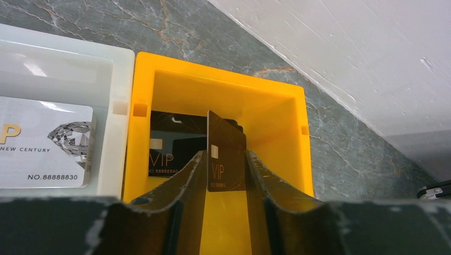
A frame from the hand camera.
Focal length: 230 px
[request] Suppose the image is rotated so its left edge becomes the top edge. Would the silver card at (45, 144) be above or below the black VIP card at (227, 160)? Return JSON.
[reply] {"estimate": "above"}
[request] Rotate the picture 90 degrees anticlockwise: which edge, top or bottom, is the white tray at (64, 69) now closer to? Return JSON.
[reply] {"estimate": "bottom"}
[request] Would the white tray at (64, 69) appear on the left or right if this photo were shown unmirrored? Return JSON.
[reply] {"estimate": "left"}
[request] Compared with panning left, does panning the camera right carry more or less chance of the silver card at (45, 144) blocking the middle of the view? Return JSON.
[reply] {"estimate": "less"}
